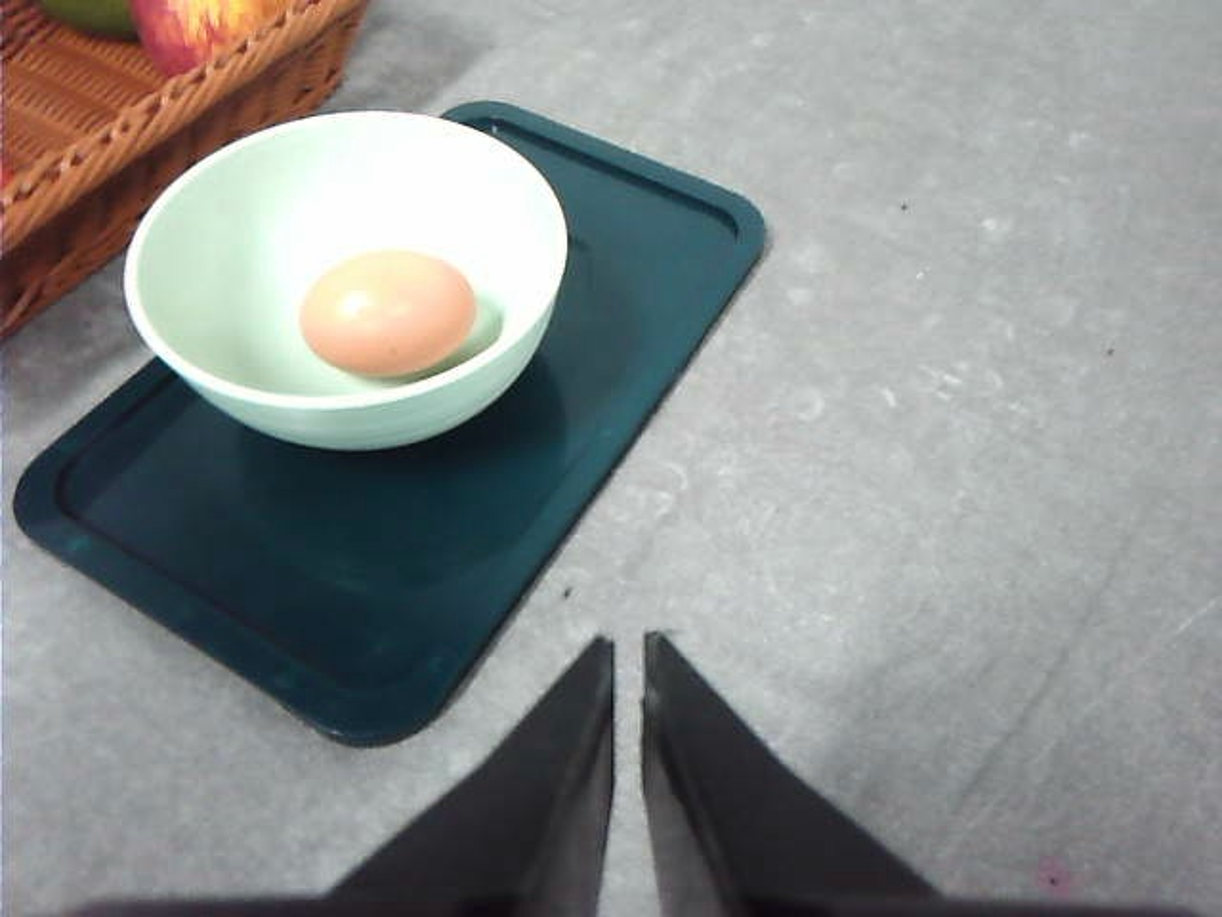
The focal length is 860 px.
The bowl is roughly 13 cm across.
Measured from the camera, the egg is 28 cm away.
The bowl at pixel (220, 287) and the tray at pixel (575, 440) sit about 13 cm from each other.
